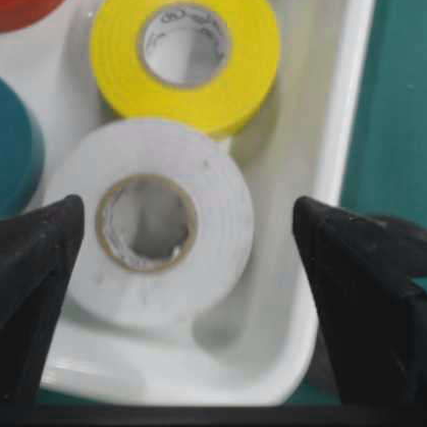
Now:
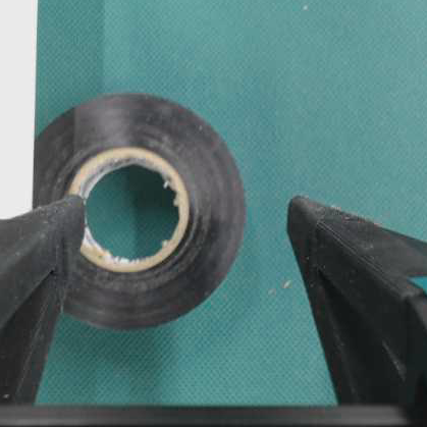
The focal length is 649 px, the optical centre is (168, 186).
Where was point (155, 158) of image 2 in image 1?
hidden
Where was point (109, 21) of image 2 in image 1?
[369, 154]
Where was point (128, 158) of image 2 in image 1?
hidden
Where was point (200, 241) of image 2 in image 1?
out of view
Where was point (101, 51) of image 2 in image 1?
[358, 176]
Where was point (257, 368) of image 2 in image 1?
out of view
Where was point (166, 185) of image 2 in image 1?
hidden
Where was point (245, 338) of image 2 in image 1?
out of view
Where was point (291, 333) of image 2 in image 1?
out of view
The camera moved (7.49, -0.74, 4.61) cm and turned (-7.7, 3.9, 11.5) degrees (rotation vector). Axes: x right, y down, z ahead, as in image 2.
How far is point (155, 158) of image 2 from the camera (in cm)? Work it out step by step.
Match in image 1: hidden, so can't triangulate
Depth ≈ 19.2 cm
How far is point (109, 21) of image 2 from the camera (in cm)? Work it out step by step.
Match in image 1: (369, 154)
Lens distortion: small
Corrected for the turn = (369, 154) rotated by (7.7, -3.9, -11.5) degrees = (306, 32)
Disparity in x = 306 - 109 = 197 px
Pixels from centre = 306 - 168 = 138 px
Depth = (focal length * move right - pixels from centre * move ahead) / disparity = (649 * 7.49 - 138 * 4.61) / 197 = (4861.01 - 636.18) / 197 = 4224.83 / 197 = 21.4 cm
